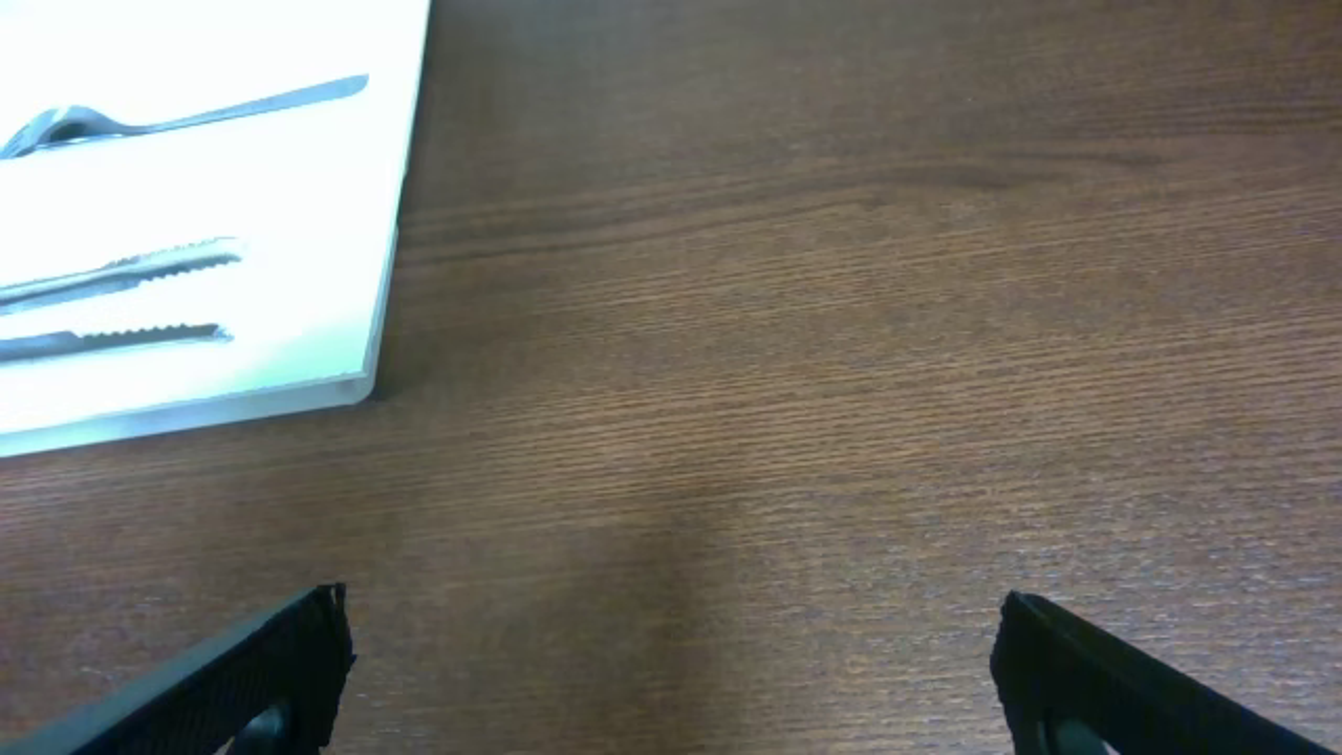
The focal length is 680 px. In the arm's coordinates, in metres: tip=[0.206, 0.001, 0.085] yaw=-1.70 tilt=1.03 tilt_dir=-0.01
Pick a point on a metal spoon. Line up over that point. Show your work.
Metal spoon: pixel (72, 124)
Spot straight below the gripper: (741, 721)
Offset right in the picture ≈ -0.333 m
Offset up in the picture ≈ 0.279 m
Picture right, in the arm's axes = (cos(yaw), sin(yaw)) = (cos(-1.70), sin(-1.70)) = (-0.129, -0.992)
Picture up, in the arm's axes = (-sin(yaw), cos(yaw)) = (0.992, -0.129)
Move = offset right × picture right + offset up × picture up = -0.333 × (-0.129, -0.992) + 0.279 × (0.992, -0.129) = (0.320, 0.294) m
Goal = tip + move = (0.206, 0.001) + (0.320, 0.294) = (0.526, 0.295) m
Distance to move = √(0.320² + 0.294²) = 0.435 m
Lined up to begin with (within 0.02 m)? 0.435 ≥ 0.02, so no
